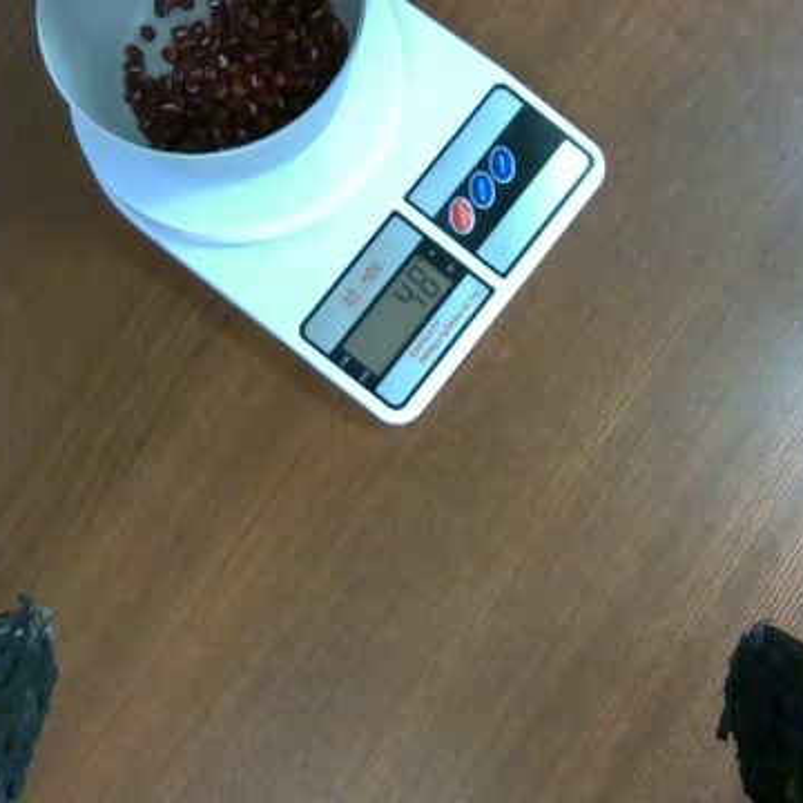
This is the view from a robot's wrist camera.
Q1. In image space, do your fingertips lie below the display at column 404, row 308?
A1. yes

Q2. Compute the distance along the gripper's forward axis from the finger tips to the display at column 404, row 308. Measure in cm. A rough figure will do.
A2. ~23 cm

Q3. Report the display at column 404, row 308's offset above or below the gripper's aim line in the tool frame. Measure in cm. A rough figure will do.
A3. down 3 cm

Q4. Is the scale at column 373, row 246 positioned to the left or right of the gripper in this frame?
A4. left

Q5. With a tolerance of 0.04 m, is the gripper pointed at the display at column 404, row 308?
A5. yes

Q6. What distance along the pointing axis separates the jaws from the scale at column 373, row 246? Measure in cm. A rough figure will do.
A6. ~24 cm

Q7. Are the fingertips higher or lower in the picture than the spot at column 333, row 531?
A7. lower

